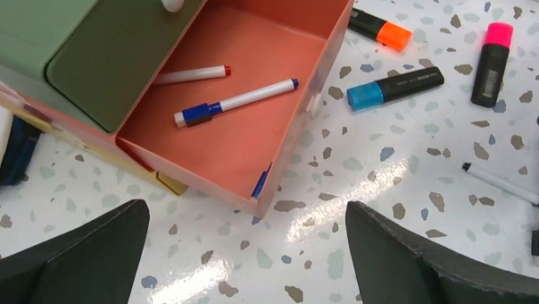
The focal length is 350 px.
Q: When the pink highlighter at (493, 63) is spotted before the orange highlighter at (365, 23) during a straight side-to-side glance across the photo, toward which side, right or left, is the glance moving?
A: Left.
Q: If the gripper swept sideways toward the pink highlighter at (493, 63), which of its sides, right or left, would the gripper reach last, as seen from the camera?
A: Right.
